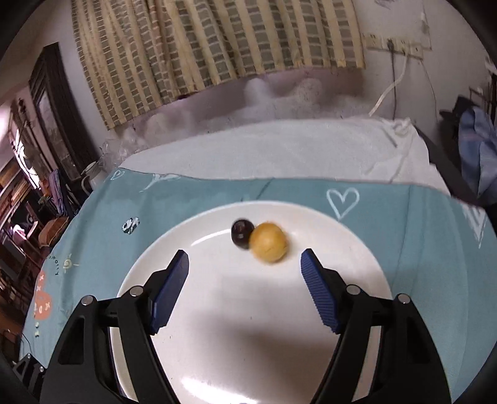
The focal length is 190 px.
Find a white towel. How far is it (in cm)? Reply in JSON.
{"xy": [279, 149], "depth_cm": 35.0}
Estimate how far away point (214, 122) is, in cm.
93.7
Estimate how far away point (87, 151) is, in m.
1.073
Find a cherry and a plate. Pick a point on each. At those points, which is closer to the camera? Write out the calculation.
Cherry: pixel (240, 233), depth ≈ 19.6 cm
Plate: pixel (217, 310), depth ≈ 16.2 cm
Compare the depths: 16.2 < 19.6
Answer: plate
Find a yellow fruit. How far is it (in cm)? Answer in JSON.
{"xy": [268, 241], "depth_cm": 17.5}
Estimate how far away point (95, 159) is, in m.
1.156
